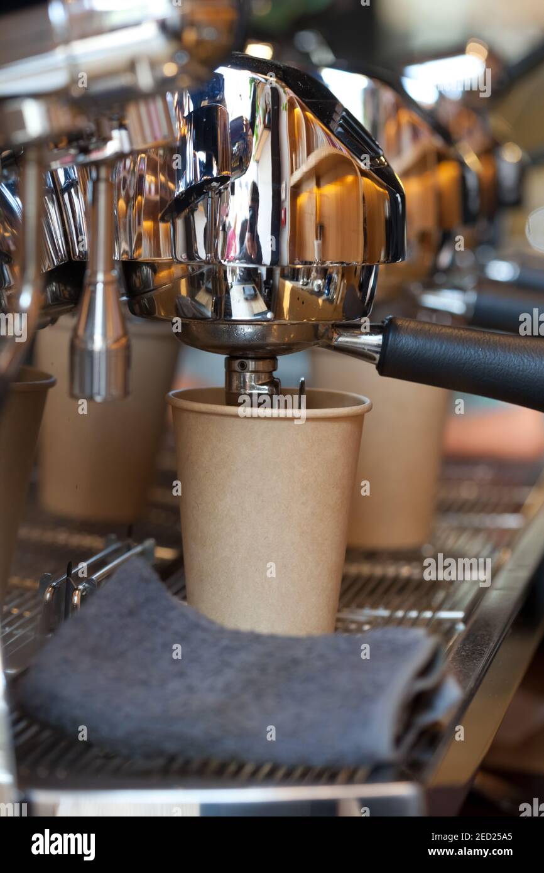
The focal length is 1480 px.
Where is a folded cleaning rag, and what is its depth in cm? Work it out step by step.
Position in the image: (230, 684)
Opposite edges: (31, 667), (447, 705)
Apparent size = sqrt((447 - 31)^2 + (705 - 667)^2) = 418 px
Real size: about 15.9 cm
Distance = focal length * real size / apparent size = 1480 * 15.9 / 418 = 56.3 cm
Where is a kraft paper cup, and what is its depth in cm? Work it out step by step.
Position in the image: (266, 507)
Opposite edges: (267, 631), (283, 390)
Apparent size = sqrt((283 - 267)^2 + (631 - 390)^2) = 242 px
Real size: about 10.7 cm
Distance = focal length * real size / apparent size = 1480 * 10.7 / 242 = 65.4 cm
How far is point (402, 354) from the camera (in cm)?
67.9
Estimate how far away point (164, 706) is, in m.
0.56
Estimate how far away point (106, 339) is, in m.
0.53
